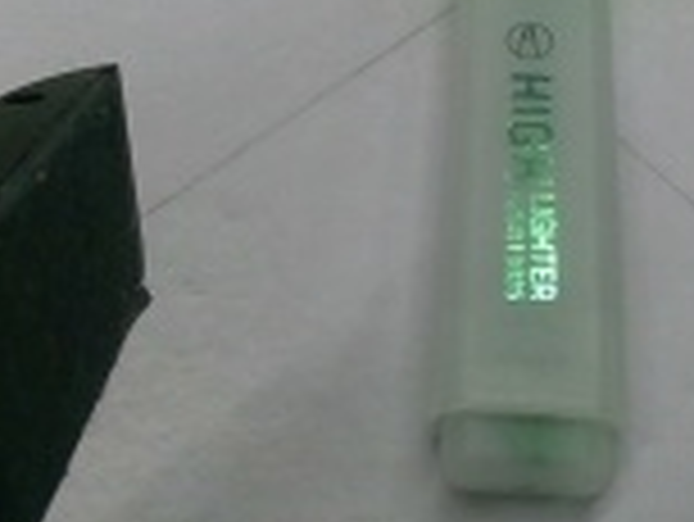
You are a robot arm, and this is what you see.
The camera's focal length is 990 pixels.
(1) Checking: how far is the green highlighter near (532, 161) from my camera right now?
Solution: 13.7cm
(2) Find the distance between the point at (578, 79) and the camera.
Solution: 14.2cm
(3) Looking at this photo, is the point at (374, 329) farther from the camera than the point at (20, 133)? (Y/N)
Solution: Y
